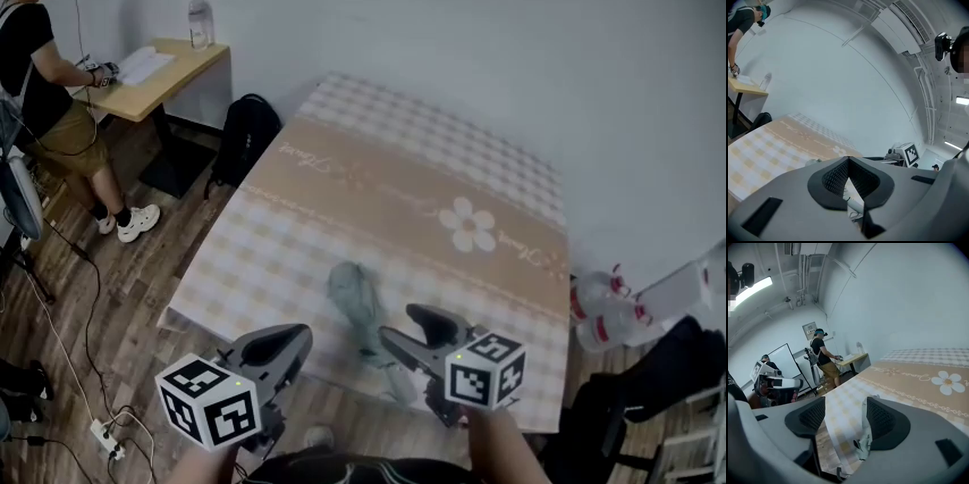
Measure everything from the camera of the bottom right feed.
Q1. Which of the spot at pixel <889, 341> and the spot at pixel <864, 367> is at the front, depth-wise?
A1. The spot at pixel <889, 341> is closer to the camera.

Q2. Distance of the spot at pixel <859, 304> from the lens?
A2. Around 96.9 cm.

Q3. depth of the spot at pixel <793, 374>
A3. Roughly 155.3 cm.

Q4. What is the distance between the camera and the spot at pixel <835, 407>?
A4. Roughly 35.5 cm from the viewpoint.

Q5. Is the spot at pixel <784, 376> farther from the camera than the spot at pixel <815, 344>, or is it the other way around?
A5. The spot at pixel <784, 376> is farther.

